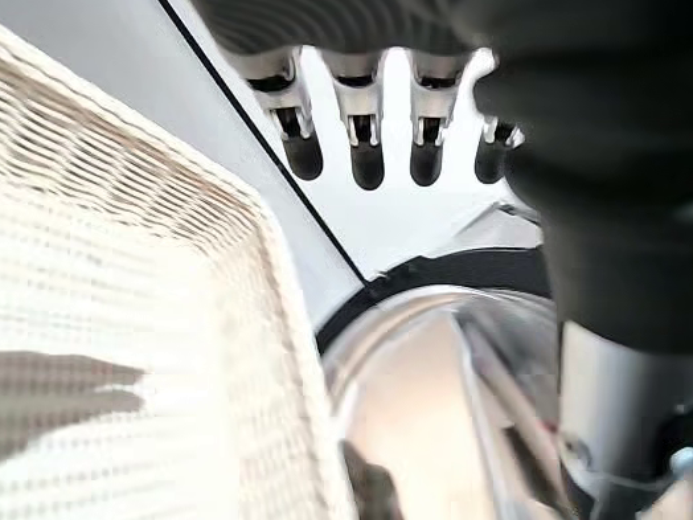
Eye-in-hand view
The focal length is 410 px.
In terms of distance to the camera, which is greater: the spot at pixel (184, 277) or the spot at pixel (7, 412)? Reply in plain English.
My answer is the spot at pixel (184, 277).
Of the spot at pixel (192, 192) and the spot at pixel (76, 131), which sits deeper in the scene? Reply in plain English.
I think the spot at pixel (192, 192).
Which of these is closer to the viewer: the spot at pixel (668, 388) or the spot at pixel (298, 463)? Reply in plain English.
It's the spot at pixel (668, 388).
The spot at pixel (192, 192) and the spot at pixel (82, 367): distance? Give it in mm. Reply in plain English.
136 mm or so.
